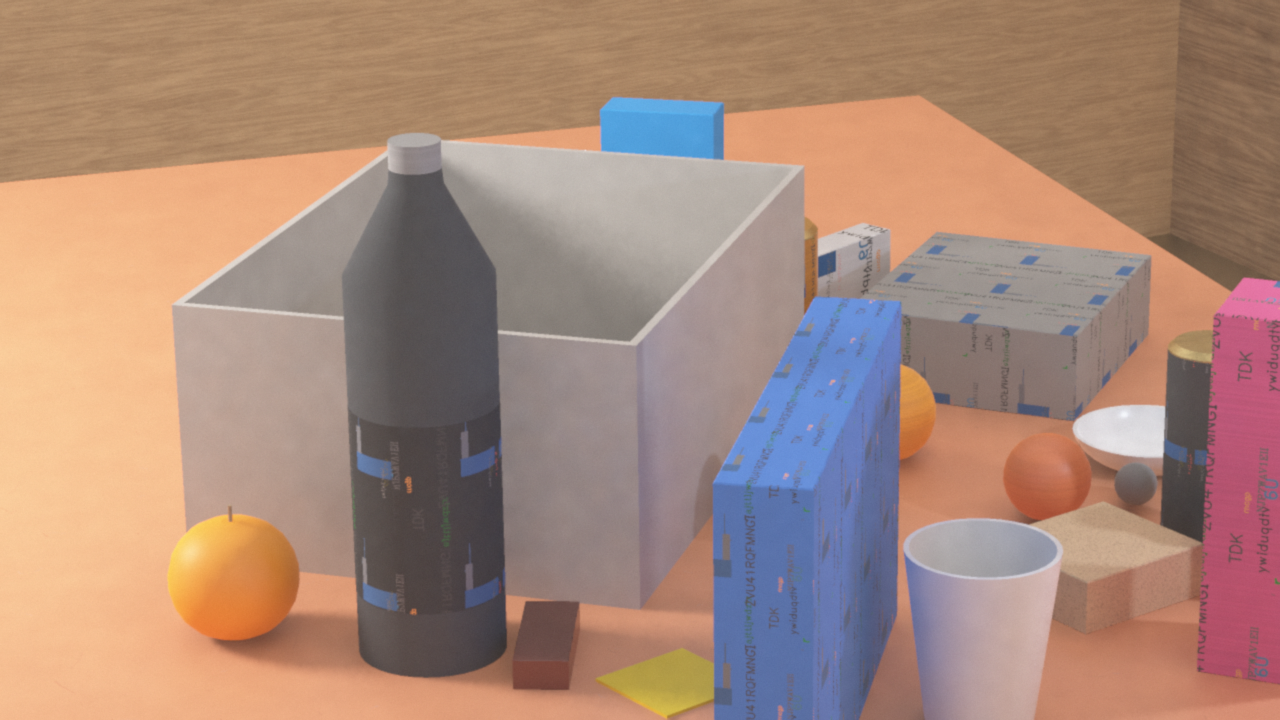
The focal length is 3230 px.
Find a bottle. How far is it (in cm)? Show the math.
Location: (424, 428)
Edge pixels: (414, 133), (431, 677)
Size in the image = sqrt((431 - 414)**2 + (677 - 133)**2) = 544 px
Actual size ~ 31.7 cm
Depth = focal length * actual size / size in the image = 3230 * 31.7 / 544 = 188.2 cm
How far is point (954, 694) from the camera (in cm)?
178.0
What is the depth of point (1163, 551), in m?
1.952
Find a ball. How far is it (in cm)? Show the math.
Location: (1047, 476)
Edge pixels: (1005, 487), (1088, 461)
Size in the image = sqrt((1088 - 1005)**2 + (487 - 461)**2) = 87 px
Actual size ~ 5.5 cm
Depth = focal length * actual size / size in the image = 3230 * 5.5 / 87 = 204.2 cm
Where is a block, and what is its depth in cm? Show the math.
Location: (546, 645)
Edge pixels: (516, 645), (576, 645)
Size in the image = 576 - 516 = 60 px
Actual size ~ 3.5 cm
Depth = focal length * actual size / size in the image = 3230 * 3.5 / 60 = 188.4 cm
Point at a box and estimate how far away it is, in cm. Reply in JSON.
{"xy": [811, 523], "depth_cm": 161.1}
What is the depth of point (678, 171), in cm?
229.2
